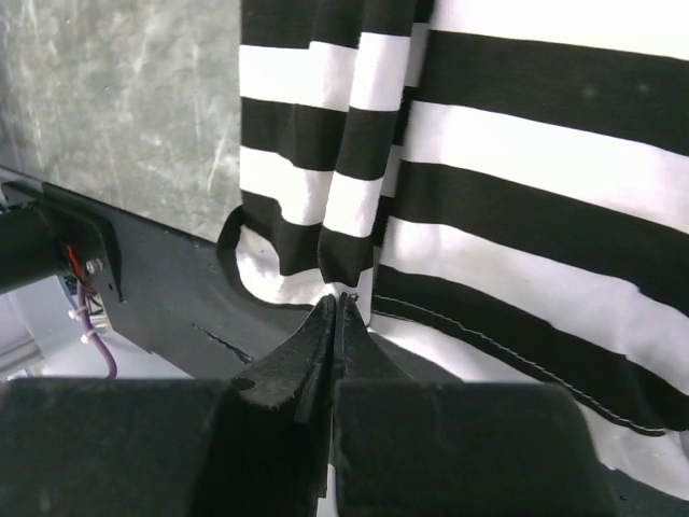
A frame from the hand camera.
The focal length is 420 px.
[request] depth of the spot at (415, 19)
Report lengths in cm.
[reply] 12.7 centimeters
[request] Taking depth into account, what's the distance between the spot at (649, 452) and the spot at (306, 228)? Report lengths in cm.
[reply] 12.9 centimeters
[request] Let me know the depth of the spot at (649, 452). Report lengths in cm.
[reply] 11.4 centimeters
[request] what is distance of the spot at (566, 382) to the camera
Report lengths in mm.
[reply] 126 millimeters
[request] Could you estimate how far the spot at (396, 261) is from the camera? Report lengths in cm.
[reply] 15.8 centimeters
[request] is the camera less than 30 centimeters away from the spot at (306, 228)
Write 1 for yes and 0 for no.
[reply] 1
